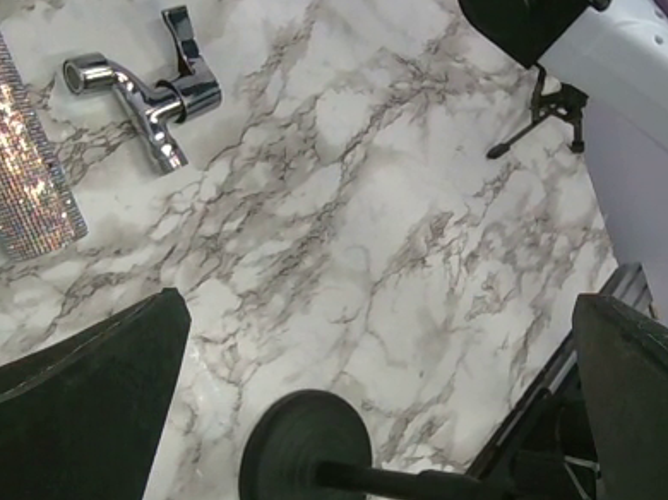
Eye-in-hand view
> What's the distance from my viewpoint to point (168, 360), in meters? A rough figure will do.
about 0.14 m
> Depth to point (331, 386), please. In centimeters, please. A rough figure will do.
about 51 cm
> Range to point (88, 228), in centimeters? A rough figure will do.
about 40 cm
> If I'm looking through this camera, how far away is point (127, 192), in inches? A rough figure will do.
about 16 in
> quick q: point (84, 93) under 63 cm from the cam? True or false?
true
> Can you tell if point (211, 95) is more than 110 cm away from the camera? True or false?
false
